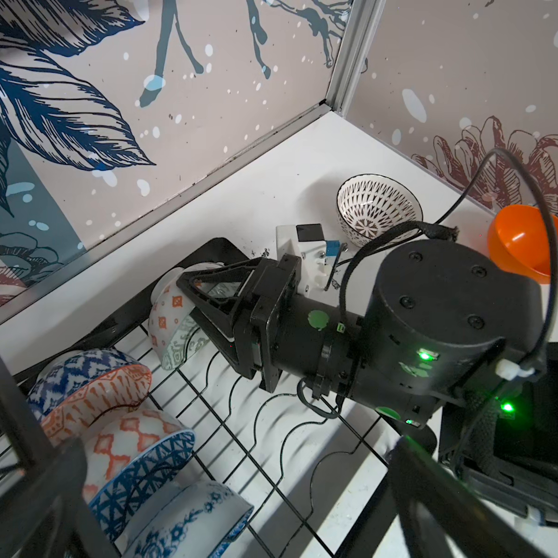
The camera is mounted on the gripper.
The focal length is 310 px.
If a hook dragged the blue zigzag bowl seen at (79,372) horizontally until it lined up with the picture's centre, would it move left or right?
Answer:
right
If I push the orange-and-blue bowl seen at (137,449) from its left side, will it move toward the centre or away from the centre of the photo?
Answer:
toward the centre
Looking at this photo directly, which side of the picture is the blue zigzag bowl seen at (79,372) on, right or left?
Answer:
left
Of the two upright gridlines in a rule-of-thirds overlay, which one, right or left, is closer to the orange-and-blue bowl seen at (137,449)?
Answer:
left
